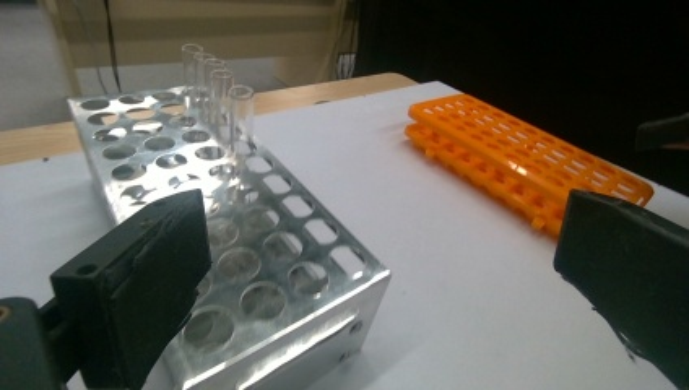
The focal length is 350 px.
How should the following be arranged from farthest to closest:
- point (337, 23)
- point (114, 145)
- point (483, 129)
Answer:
1. point (337, 23)
2. point (483, 129)
3. point (114, 145)

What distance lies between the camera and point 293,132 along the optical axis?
41.9 cm

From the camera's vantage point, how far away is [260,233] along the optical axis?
0.18m

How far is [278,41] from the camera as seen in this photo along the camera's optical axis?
66.90 inches

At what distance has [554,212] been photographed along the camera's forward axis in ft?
1.08

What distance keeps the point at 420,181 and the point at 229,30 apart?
1467mm

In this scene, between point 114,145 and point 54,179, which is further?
point 54,179

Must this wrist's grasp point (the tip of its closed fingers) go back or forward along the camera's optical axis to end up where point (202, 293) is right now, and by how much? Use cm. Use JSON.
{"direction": "forward", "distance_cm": 3.5}

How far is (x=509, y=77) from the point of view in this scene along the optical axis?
115.8 cm

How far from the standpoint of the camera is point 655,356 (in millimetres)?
67

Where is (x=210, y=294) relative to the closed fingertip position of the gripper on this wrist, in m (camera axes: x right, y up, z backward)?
(-0.066, -0.040, -0.035)

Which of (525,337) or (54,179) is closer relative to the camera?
(525,337)

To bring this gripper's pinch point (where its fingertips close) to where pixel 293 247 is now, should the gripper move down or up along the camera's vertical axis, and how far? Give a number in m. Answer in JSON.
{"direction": "down", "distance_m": 0.024}

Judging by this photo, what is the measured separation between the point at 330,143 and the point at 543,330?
0.907ft

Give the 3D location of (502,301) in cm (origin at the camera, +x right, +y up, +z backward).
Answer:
(12.2, -8.1, -26.9)

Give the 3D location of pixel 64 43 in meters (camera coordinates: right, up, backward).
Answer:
(-0.966, 0.525, -1.207)

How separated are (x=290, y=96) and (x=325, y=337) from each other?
0.45m

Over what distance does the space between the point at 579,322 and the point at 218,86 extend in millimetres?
317

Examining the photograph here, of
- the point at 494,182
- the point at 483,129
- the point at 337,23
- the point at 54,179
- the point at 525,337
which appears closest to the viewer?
the point at 525,337

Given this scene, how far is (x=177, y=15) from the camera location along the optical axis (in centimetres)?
137.1

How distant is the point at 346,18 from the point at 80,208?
1.78 m

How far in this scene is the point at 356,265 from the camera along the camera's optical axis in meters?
0.18

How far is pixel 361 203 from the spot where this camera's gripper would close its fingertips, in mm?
222

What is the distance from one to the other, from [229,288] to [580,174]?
0.35m

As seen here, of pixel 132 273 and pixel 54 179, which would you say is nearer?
pixel 132 273

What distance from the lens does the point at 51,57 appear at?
2.07 meters

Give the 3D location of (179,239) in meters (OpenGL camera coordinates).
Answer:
(-0.035, -0.010, -0.075)
